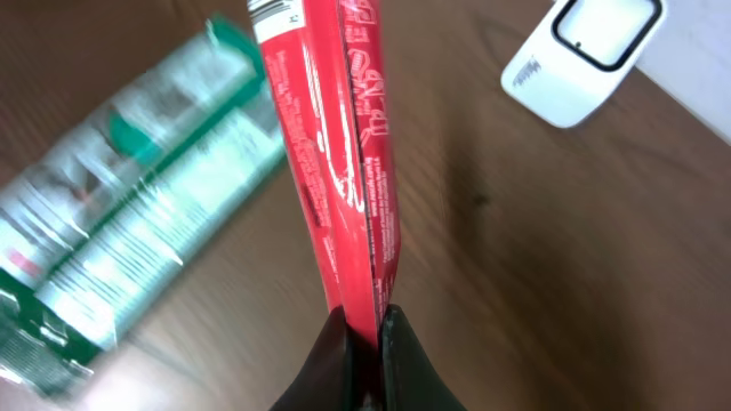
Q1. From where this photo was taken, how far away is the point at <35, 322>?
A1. 9.8 in

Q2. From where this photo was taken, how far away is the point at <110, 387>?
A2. 9.8 in

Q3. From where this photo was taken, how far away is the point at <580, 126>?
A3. 15.1 in

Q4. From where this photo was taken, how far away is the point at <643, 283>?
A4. 13.3 in

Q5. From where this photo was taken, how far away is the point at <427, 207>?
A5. 12.9 in

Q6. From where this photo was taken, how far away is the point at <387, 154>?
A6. 3.2 in

